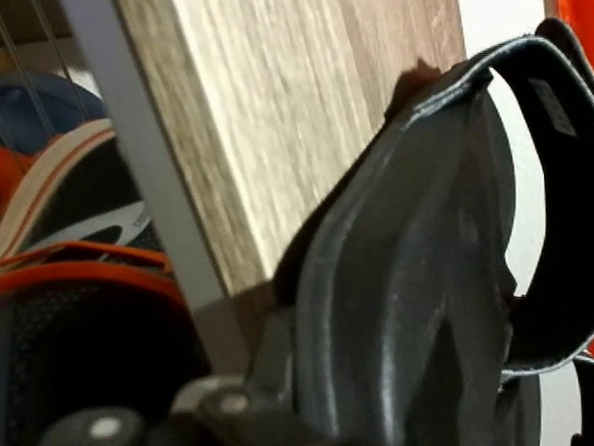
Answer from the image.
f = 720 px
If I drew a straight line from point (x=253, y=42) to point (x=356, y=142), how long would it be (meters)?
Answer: about 0.067 m
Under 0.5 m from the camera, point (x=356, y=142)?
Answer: yep
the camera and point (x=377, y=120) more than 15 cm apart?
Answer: yep
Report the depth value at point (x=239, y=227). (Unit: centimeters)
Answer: about 15.2 cm
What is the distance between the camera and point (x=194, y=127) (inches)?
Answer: about 5.6 in
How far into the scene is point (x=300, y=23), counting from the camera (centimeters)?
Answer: about 18.3 cm
